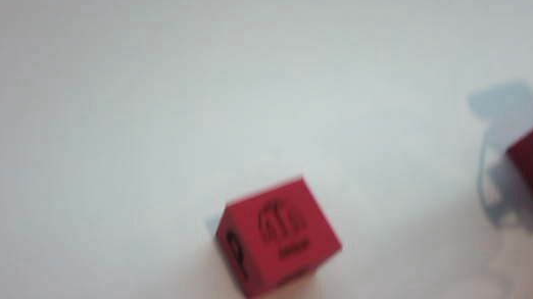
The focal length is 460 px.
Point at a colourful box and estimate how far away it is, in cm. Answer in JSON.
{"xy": [275, 236], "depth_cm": 25.3}
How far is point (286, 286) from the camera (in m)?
0.293
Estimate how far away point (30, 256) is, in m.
0.265
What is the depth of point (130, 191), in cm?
29.8
